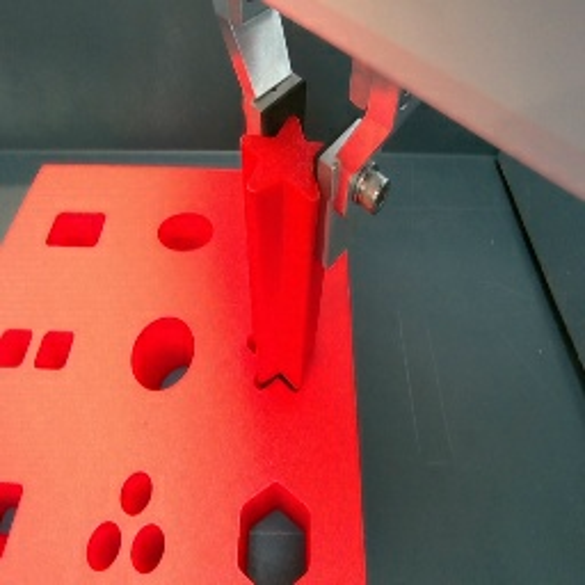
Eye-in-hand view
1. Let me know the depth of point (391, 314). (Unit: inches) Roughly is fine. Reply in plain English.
In this image, the depth of point (391, 314) is roughly 11 inches.
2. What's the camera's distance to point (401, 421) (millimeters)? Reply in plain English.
The estimated depth of point (401, 421) from the camera is 237 millimeters.
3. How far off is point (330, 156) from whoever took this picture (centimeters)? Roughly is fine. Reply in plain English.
The z-distance from the camera to point (330, 156) is 11 centimeters.
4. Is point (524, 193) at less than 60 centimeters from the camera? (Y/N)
Y
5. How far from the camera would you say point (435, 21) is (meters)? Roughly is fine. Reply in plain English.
Point (435, 21) sits 0.06 meters from the camera.
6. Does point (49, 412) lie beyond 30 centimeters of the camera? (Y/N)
N
